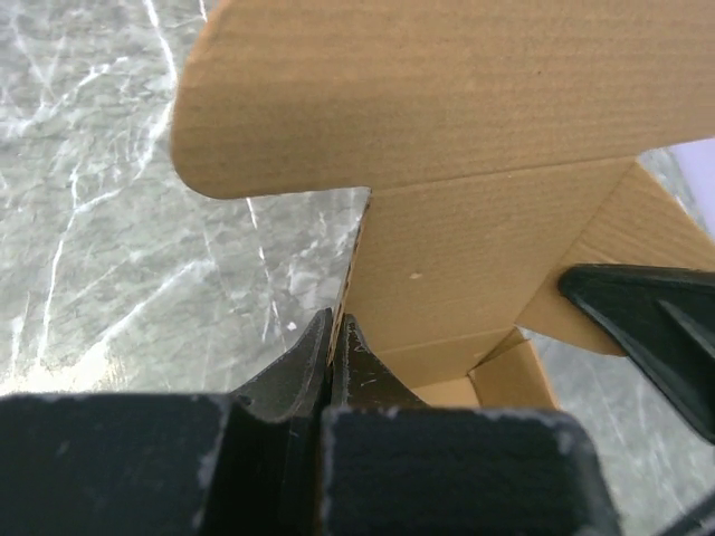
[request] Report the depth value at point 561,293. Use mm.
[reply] Around 183mm.
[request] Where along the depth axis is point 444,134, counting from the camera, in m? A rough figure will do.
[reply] Around 0.10m.
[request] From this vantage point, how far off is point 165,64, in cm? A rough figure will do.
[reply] Around 33cm.
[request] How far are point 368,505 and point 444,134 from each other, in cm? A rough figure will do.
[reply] Around 9cm.
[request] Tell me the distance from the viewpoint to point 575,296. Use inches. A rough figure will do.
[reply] Around 7in.
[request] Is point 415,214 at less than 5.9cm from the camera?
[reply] No.
